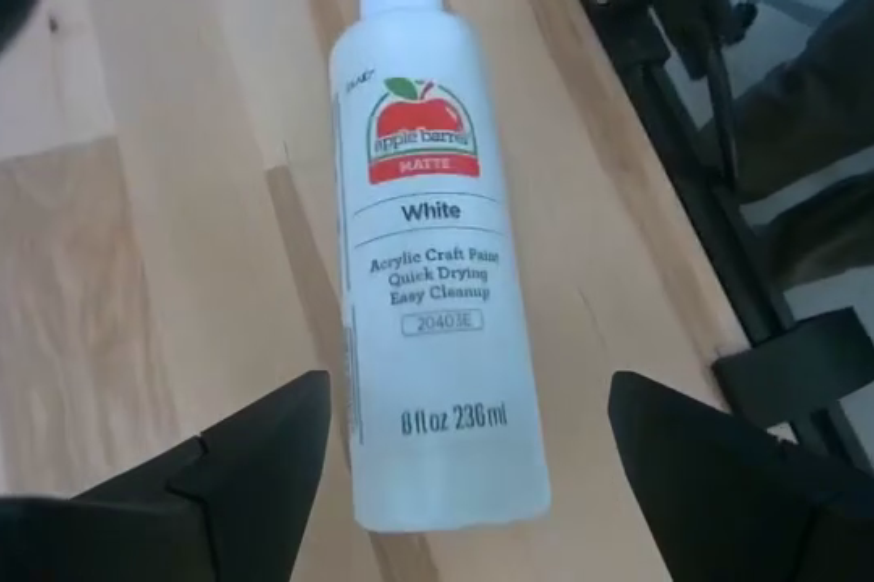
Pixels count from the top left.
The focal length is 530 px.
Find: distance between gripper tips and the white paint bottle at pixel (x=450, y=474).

0.021 metres

